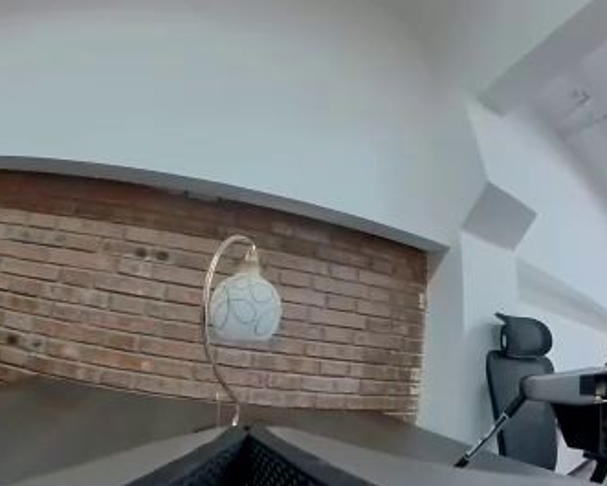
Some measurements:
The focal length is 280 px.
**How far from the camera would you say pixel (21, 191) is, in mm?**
673 millimeters

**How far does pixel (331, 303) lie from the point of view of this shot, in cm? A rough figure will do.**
101 centimeters

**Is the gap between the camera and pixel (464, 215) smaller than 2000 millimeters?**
yes

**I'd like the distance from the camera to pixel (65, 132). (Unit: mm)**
679 millimeters

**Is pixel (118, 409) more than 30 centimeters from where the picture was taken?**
yes

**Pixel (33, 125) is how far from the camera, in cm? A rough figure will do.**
64 centimeters

